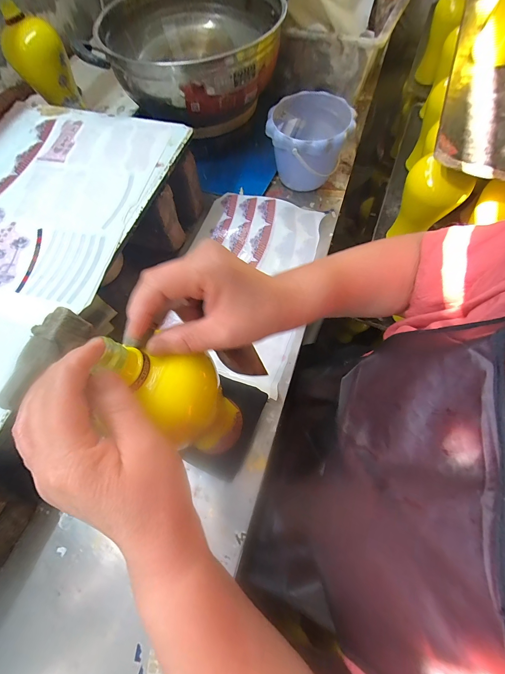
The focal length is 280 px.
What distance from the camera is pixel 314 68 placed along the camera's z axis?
0.678m

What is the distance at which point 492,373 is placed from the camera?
0.179 meters

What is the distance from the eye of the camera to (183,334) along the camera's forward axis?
0.197m

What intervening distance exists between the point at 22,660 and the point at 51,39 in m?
0.939

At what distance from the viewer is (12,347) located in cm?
33.4

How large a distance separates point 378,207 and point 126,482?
1382 mm

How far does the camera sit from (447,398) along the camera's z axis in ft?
0.654

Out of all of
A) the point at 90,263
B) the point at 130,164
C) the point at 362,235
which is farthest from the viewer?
the point at 362,235

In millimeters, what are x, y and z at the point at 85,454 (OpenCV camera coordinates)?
(-89, 63, 144)

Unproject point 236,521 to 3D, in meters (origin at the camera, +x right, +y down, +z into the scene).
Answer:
(-0.022, 0.248, 0.359)

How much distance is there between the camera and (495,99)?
0.461 m

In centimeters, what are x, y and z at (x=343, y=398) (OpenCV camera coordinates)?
(9.7, 6.7, 29.7)

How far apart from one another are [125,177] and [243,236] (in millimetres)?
221

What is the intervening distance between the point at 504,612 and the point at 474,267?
23.5 cm

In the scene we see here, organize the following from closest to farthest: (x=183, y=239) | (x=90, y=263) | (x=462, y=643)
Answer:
1. (x=462, y=643)
2. (x=90, y=263)
3. (x=183, y=239)

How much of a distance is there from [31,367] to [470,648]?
0.410 m

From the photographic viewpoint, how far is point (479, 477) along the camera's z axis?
16.7cm

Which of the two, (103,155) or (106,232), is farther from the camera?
(103,155)

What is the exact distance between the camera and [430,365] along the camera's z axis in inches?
8.47

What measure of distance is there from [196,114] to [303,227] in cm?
28.0

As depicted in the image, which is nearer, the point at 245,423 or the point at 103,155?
the point at 245,423

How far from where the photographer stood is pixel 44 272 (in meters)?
0.376

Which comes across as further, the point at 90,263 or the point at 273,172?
the point at 273,172
